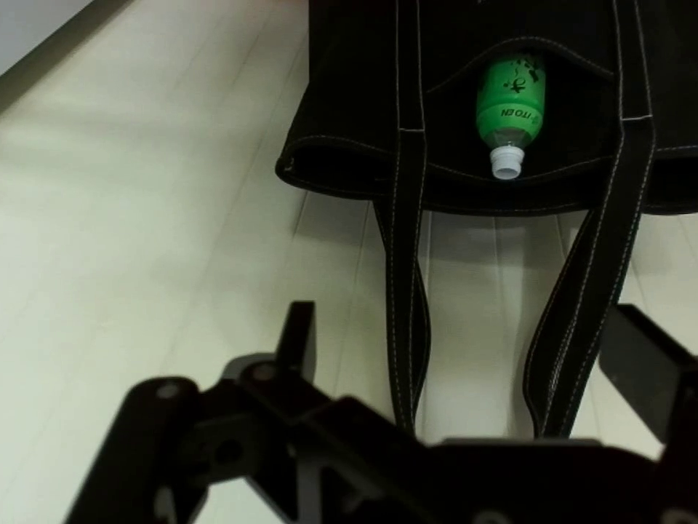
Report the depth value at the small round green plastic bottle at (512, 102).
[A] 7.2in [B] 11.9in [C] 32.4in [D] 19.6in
[D] 19.6in
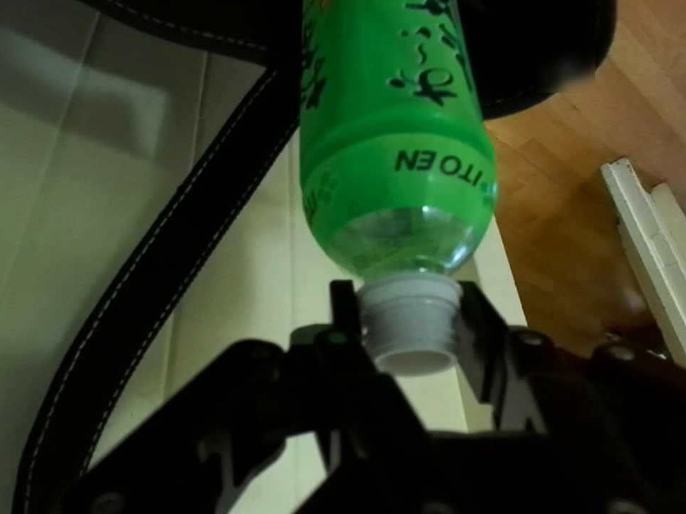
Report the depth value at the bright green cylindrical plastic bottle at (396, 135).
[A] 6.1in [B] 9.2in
[A] 6.1in
